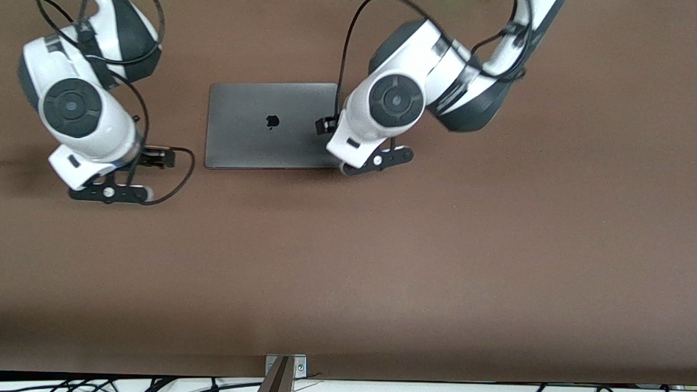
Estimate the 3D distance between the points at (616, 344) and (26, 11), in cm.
155.4
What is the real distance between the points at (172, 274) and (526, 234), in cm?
76.8
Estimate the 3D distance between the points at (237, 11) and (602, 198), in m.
0.96
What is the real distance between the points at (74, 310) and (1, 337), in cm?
15.0
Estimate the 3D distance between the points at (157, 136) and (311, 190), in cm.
37.7
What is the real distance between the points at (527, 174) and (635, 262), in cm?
27.9
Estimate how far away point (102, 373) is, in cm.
95.7
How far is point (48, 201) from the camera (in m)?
1.07
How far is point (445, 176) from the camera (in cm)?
108.9
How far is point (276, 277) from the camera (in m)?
1.02
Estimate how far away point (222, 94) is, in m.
1.14
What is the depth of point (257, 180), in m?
1.09
